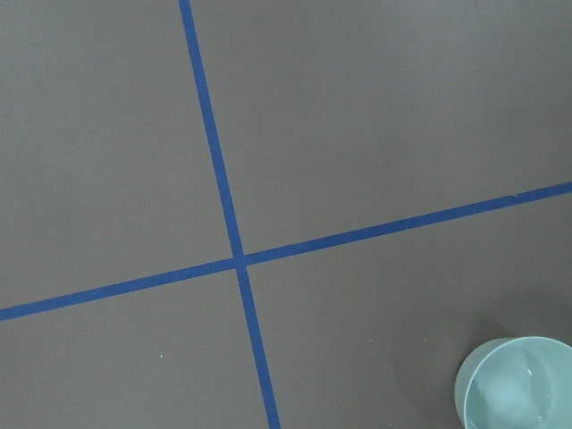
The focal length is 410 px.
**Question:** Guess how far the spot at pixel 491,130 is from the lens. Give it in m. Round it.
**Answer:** Approximately 0.40 meters.

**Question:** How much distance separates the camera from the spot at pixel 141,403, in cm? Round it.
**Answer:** Approximately 38 centimeters.

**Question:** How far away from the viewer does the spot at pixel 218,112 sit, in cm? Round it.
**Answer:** Approximately 40 centimeters.

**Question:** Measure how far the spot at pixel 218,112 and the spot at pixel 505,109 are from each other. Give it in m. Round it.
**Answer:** Approximately 0.28 meters.

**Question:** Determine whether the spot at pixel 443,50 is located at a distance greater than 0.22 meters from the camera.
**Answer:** Yes.

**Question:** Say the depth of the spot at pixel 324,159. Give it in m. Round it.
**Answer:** Approximately 0.40 meters.

